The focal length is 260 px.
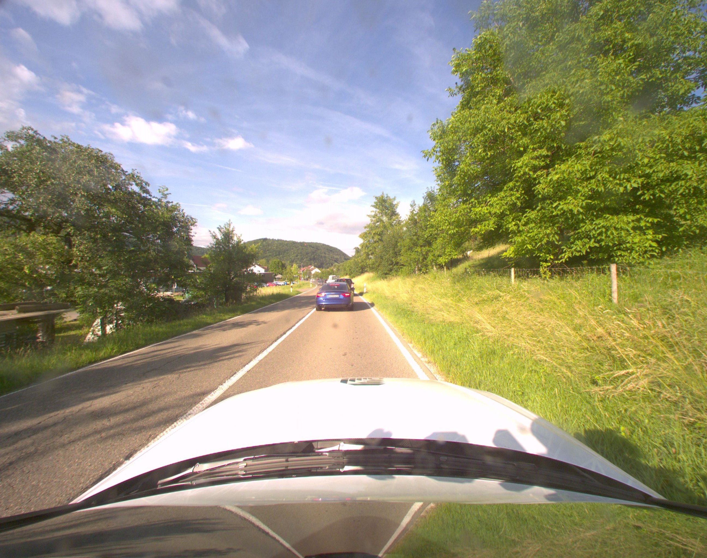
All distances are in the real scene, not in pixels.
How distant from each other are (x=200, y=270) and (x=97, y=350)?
7433 millimetres

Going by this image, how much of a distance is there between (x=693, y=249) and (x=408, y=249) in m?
16.3

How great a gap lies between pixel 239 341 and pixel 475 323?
225 inches

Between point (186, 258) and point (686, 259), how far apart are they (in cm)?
1593

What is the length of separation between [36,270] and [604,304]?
12.6 metres

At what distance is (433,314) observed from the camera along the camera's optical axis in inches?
372

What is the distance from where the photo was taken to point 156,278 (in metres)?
9.98

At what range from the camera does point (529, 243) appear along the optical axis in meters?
8.95

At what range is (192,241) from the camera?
10.9 metres

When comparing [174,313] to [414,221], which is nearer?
[174,313]

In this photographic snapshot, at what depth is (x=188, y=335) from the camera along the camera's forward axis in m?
7.32

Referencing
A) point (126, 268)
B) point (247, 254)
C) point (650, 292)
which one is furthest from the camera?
point (247, 254)

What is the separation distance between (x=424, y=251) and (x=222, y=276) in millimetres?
15512

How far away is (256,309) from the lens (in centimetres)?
1407

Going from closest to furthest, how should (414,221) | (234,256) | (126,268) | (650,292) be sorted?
(650,292), (126,268), (234,256), (414,221)

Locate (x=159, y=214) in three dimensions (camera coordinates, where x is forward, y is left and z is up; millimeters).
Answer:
(10182, 7656, 2414)

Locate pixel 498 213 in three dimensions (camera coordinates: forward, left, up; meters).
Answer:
(10.40, -5.50, 2.47)

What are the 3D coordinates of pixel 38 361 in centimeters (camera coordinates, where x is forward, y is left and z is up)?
(468, 566, -147)

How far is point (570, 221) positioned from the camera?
7851mm

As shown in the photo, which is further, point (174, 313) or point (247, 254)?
point (247, 254)

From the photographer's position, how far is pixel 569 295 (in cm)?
646

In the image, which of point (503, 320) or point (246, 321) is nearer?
point (503, 320)

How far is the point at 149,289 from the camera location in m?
9.40
